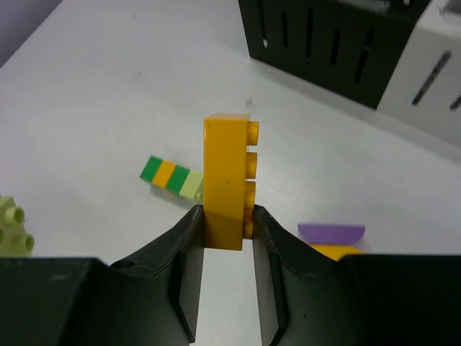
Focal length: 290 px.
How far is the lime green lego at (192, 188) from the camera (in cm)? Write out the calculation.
Actual size ≈ 3.4 cm
Edges: (190, 199), (197, 171)
Size in pixels = sqrt((197 - 190)^2 + (199 - 171)^2) = 29 px
Depth = focal length * actual size / size in pixels = 290 * 3.4 / 29 = 34.0 cm
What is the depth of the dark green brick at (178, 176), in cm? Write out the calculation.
Actual size ≈ 3.2 cm
Edges: (171, 191), (183, 167)
Size in pixels = sqrt((183 - 171)^2 + (191 - 167)^2) = 27 px
Depth = focal length * actual size / size in pixels = 290 * 3.2 / 27 = 34.4 cm
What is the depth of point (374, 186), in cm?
31.0
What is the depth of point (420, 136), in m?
0.319
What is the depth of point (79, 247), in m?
0.359
